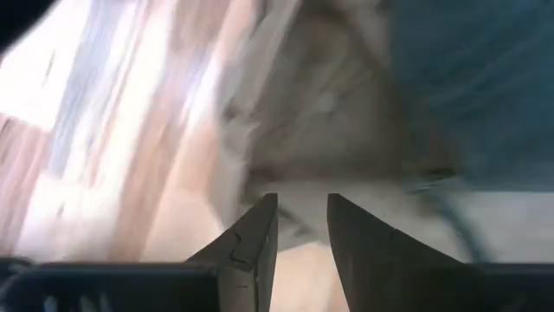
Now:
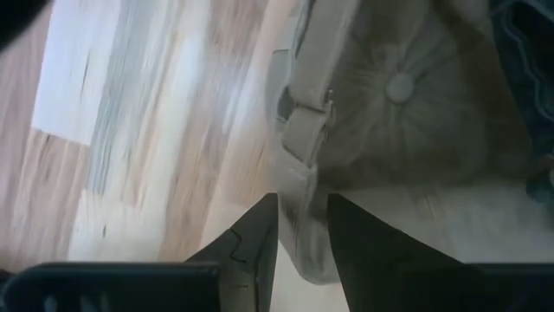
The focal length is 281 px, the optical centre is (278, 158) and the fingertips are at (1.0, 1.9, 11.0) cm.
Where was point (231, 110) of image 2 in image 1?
[187, 107]
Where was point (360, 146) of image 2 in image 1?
[291, 147]
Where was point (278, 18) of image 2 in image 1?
[233, 32]
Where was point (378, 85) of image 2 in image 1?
[308, 99]
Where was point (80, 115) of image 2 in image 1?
[43, 103]
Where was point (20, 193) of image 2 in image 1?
out of view
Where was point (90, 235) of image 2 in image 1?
[46, 214]
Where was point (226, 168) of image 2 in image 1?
[179, 159]
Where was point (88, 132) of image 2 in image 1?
[50, 119]
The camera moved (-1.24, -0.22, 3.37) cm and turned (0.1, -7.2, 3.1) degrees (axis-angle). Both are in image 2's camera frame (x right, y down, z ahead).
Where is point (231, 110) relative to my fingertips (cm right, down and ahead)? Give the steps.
Same point in image 1: (187, 107)
Lens distortion: small
Without the rotation = (187, 107) rotated by (-0.1, 7.2, -3.1) degrees = (222, 113)
Shift in x = 222 - 231 = -9 px, too small to triangulate
Estimated depth ≈ 17.7 cm
Right of the camera = (x - centre x) * depth / focal length = (231 - 278) * 17.7 / 281 = -3.0 cm
Down from the camera = (y - centre y) * depth / focal length = (110 - 158) * 17.7 / 281 = -3.0 cm
Offset = (right, down, depth) - fingertips = (-3.0, -3.0, 17.7) - (1.0, 1.9, 11.0) = (-4.0, -4.9, 6.7) cm
Between the fingers? no
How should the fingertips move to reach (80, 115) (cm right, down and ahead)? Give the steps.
Same point in image 1: (43, 103)
Lens distortion: small
Without the rotation = (43, 103) rotated by (-0.1, 7.2, -3.1) degrees = (95, 119)
Shift in x = 95 - 80 = 15 px
Pixels from centre = 95 - 278 = -183 px
Depth = (focal length * move right - pixels from centre * move ahead) / shift = (281 * (-1.24) - (-183) * 3.37) / 15 = (-348.44 - (-616.71)) / 15 = 268.27 / 15 = 17.9 cm
Right of the camera ≈ -12.8 cm
Down from the camera ≈ -2.8 cm
Offset = (right, down, depth) - fingertips = (-12.8, -2.8, 17.9) - (1.0, 1.9, 11.0) = (-13.8, -4.7, 6.9) cm
Between the fingers? no
